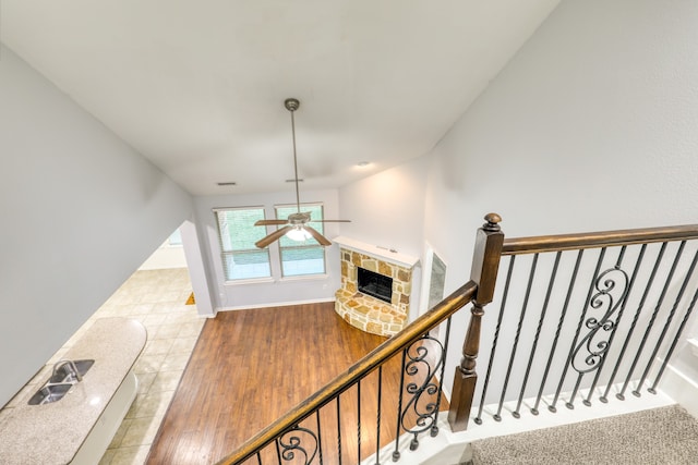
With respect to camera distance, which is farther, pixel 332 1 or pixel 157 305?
pixel 157 305

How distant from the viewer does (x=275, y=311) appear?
6.11m

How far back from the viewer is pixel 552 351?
1320 millimetres

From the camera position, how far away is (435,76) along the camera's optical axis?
246 centimetres

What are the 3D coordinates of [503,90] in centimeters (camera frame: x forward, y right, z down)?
(250, 131, -120)

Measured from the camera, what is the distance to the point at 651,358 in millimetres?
1424

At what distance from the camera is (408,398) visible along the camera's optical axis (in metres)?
4.12

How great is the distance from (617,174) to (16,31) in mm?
3403

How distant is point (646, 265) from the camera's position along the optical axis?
5.13 feet

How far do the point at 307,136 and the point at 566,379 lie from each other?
3.07 metres

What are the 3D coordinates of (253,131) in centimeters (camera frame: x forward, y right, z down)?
(294, -95, -101)

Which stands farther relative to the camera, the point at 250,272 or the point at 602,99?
the point at 250,272

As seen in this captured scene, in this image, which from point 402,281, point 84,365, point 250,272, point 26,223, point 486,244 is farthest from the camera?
point 250,272

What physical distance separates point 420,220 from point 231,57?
345 centimetres

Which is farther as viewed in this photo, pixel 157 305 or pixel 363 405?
pixel 157 305

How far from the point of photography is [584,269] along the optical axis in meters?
1.83

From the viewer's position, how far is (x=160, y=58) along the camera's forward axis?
1914mm

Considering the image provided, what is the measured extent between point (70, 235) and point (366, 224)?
4.08 meters

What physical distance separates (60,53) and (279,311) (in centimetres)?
511

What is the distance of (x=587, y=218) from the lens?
1.83 metres

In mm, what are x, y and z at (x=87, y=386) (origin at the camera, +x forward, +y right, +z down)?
(3164, -2805, 1651)

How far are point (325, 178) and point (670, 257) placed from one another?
410cm

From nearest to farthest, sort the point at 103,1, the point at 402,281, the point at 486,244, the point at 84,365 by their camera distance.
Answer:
1. the point at 486,244
2. the point at 103,1
3. the point at 84,365
4. the point at 402,281
